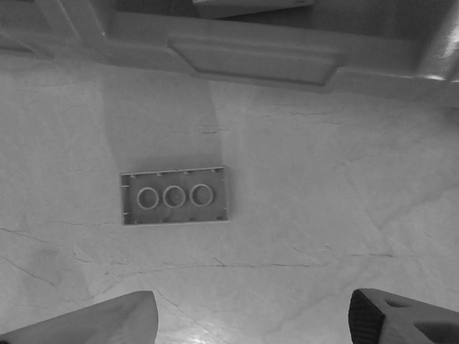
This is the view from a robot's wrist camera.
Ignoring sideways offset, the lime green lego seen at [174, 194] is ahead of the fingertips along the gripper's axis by nine centimetres.
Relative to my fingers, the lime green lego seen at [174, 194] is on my left.
